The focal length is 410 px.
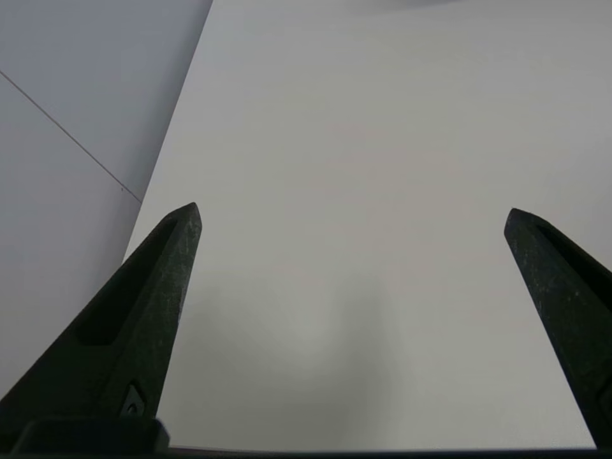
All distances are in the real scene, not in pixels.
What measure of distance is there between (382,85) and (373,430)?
274 mm

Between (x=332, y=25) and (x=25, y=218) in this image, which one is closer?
(x=25, y=218)

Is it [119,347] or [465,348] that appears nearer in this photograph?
[119,347]

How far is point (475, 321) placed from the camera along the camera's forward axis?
232mm

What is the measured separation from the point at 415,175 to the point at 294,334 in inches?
5.57

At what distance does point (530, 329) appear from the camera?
22.1cm

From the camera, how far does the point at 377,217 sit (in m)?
0.287

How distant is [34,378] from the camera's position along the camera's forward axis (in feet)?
0.223

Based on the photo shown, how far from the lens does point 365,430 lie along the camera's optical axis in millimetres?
219

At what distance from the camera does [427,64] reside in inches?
13.94

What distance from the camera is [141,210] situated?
0.359 m

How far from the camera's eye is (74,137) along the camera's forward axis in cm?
31.5

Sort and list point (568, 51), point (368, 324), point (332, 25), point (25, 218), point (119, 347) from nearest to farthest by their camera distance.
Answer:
point (119, 347) → point (368, 324) → point (25, 218) → point (568, 51) → point (332, 25)

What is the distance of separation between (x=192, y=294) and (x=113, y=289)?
21.7 cm

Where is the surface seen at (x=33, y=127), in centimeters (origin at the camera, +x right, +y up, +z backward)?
(-18.2, 6.8, -28.2)

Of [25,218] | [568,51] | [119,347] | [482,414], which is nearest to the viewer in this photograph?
[119,347]

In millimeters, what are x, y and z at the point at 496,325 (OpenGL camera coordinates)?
(108, -54, -227)

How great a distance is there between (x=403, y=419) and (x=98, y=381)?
7.44 inches

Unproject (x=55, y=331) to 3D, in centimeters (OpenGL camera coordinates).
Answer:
(-17.6, -7.2, -29.5)

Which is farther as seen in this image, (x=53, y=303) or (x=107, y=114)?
(x=107, y=114)

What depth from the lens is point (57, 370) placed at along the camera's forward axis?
6.9 cm

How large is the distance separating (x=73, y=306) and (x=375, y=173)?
0.245 metres

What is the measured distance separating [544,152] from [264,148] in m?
0.216
